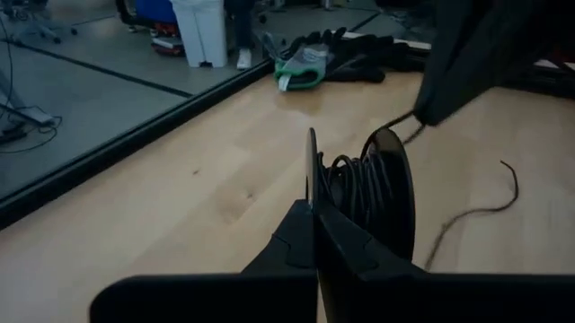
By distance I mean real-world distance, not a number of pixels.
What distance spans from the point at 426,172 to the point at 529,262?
0.12 metres

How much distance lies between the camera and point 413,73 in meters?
0.52

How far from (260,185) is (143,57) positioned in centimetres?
328.4

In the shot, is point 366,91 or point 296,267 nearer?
point 296,267

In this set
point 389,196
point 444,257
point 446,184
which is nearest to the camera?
point 389,196

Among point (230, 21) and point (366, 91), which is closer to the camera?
point (366, 91)

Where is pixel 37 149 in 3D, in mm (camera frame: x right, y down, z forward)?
(-1517, -87, 1731)

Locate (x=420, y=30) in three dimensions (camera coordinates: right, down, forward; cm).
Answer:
(123.7, -126.0, 271.1)

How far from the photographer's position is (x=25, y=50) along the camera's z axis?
3212mm

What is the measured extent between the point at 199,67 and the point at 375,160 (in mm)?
2910

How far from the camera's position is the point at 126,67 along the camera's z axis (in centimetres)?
279.2

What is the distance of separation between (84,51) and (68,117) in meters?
1.61

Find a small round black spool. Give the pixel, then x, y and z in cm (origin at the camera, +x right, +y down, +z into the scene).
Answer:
(364, 192), at (3.2, 1.2, 12.5)

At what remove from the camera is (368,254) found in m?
0.07

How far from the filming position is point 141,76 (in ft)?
8.55

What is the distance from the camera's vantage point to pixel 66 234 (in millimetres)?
246

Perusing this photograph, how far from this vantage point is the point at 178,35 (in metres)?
2.96

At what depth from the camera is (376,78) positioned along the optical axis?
481mm
